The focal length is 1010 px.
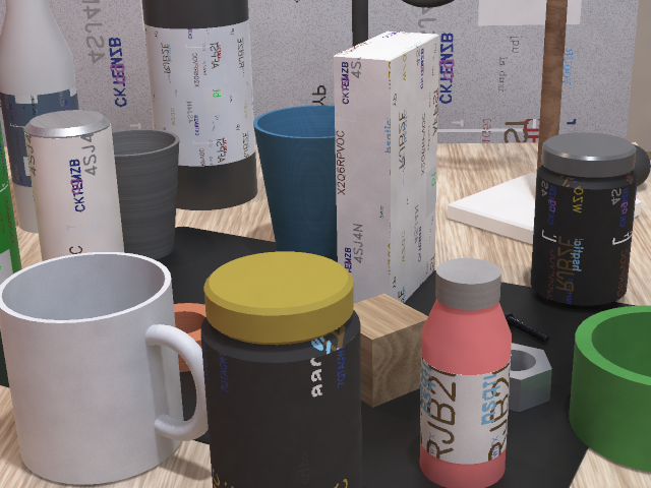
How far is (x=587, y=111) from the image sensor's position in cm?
110.7

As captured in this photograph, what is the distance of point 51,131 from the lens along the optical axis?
61.2 cm

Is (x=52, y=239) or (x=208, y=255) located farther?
(x=208, y=255)

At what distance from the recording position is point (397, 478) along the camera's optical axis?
0.499 meters

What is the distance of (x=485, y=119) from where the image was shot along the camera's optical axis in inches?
43.94

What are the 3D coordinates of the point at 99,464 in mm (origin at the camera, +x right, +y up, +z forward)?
(-111, -108, 497)

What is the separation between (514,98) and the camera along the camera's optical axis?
3.628 ft

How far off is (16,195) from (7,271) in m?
0.134

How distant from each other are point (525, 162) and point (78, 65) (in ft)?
1.639

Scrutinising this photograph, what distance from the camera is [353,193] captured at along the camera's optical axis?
2.108ft

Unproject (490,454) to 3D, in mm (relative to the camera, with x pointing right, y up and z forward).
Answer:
(79, -101, 485)

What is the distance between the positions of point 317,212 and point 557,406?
0.234 m

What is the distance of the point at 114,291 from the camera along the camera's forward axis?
0.552m

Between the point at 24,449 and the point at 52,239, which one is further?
the point at 52,239

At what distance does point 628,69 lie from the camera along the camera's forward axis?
1088 mm

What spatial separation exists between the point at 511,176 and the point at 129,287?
48.5cm

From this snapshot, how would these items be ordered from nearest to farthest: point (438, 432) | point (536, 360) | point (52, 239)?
point (438, 432), point (536, 360), point (52, 239)

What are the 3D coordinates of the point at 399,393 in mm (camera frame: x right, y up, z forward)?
(42, -85, 571)

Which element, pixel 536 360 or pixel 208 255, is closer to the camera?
pixel 536 360

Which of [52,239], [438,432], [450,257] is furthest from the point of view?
[450,257]

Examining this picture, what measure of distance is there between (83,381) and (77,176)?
7.16 inches

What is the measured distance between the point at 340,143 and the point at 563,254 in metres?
0.161

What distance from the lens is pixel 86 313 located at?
1.822 ft
